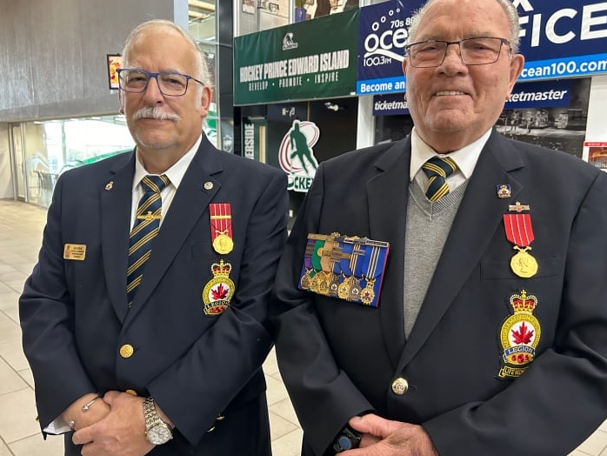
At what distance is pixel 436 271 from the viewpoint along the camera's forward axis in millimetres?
1132

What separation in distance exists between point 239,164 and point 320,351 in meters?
0.67

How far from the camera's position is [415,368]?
3.62ft

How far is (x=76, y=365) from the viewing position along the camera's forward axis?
1361mm

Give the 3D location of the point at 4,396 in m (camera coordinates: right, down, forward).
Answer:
(-2.03, 1.14, 3.19)

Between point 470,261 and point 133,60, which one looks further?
point 133,60

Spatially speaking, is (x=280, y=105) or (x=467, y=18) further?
(x=280, y=105)

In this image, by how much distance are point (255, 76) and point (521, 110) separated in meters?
4.81

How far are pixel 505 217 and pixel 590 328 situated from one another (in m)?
0.29

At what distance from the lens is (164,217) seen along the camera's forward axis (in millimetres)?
1420

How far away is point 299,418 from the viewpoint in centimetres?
122

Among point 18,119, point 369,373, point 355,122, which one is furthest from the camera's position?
point 18,119

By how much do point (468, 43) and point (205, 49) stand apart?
895 centimetres

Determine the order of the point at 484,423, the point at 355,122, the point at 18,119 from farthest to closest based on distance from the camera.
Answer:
the point at 18,119
the point at 355,122
the point at 484,423

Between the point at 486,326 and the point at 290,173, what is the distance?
744 centimetres

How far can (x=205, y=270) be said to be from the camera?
139 centimetres

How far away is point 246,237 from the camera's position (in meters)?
1.46

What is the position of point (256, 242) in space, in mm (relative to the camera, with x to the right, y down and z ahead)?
(-145, 44, 1455)

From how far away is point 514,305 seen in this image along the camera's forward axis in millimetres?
1081

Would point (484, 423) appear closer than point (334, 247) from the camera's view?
Yes

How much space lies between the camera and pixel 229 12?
366 inches

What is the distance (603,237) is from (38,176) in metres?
15.4

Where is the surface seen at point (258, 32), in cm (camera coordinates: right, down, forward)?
(-80, -347, 853)
